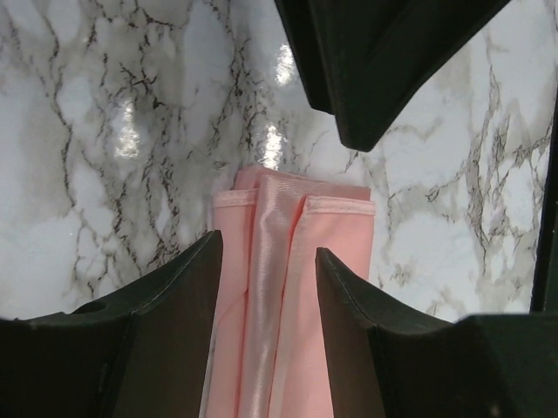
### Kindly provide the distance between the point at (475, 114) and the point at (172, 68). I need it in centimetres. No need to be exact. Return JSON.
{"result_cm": 22}

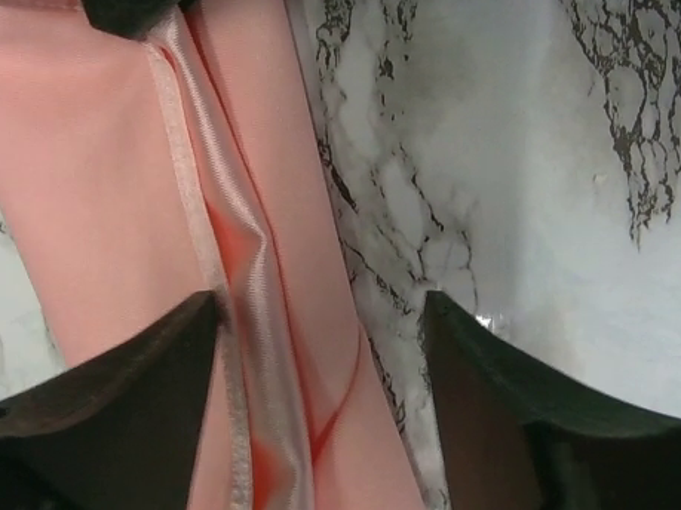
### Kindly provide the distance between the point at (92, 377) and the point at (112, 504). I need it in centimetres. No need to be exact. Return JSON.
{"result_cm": 2}

